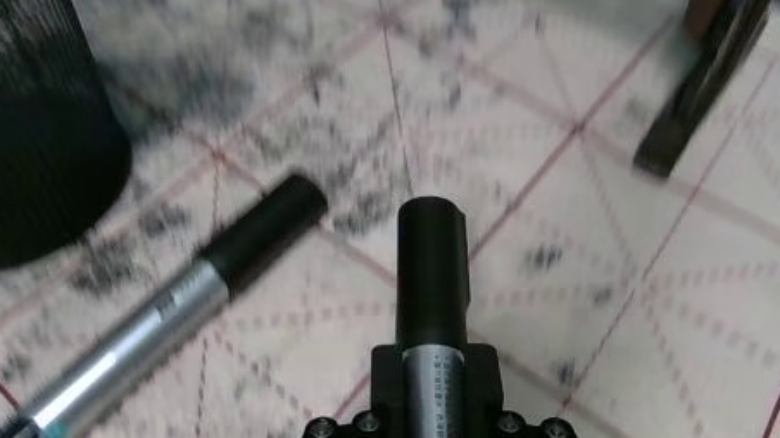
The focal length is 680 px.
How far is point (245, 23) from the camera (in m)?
0.281
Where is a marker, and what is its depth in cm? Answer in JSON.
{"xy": [239, 254], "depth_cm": 20.0}
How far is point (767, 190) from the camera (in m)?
0.231
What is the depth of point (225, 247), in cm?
19.9
